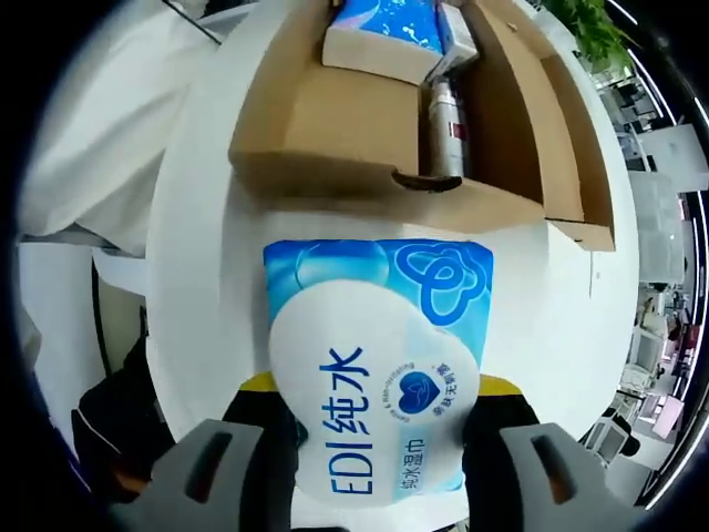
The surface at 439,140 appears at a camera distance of 0.156 meters.
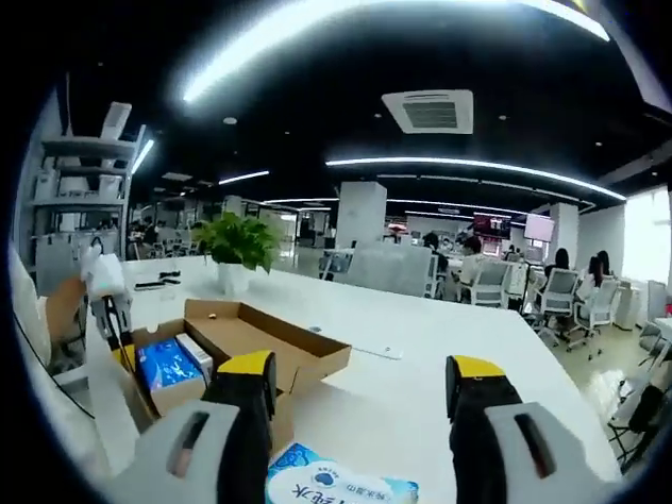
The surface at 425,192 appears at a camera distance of 4.631 meters.
